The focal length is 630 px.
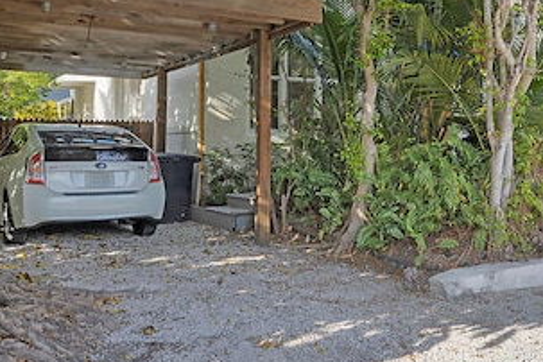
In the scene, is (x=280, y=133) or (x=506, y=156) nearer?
(x=506, y=156)

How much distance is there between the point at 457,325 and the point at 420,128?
3.26 m

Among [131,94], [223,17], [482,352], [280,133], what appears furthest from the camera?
[131,94]

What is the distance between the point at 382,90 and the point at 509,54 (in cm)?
178

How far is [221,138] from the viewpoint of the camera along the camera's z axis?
11402 millimetres

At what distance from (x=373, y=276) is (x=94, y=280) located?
8.18 ft

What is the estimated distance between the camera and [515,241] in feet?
19.8

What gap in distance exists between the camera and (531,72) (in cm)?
591

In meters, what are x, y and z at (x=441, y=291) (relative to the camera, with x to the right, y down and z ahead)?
(1.44, 0.93, 5.25)

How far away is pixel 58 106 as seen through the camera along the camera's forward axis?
22.3m

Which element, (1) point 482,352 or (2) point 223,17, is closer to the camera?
(1) point 482,352

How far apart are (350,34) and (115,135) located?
315 cm

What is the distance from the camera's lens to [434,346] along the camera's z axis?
4081 millimetres

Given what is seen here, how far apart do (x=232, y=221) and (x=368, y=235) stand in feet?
9.07

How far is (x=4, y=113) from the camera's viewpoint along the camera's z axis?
1877 centimetres

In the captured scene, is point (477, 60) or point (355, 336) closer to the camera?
point (355, 336)

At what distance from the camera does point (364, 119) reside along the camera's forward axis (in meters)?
6.61

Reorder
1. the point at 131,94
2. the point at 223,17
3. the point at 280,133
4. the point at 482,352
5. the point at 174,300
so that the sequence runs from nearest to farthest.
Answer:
the point at 482,352 < the point at 174,300 < the point at 223,17 < the point at 280,133 < the point at 131,94

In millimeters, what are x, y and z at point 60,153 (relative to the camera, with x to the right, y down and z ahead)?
(-2316, -333, 7525)

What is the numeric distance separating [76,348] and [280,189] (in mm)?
4505

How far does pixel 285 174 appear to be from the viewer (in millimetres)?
8093

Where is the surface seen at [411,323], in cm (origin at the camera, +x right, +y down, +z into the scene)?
(102, 103, 456)

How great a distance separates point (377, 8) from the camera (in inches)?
254
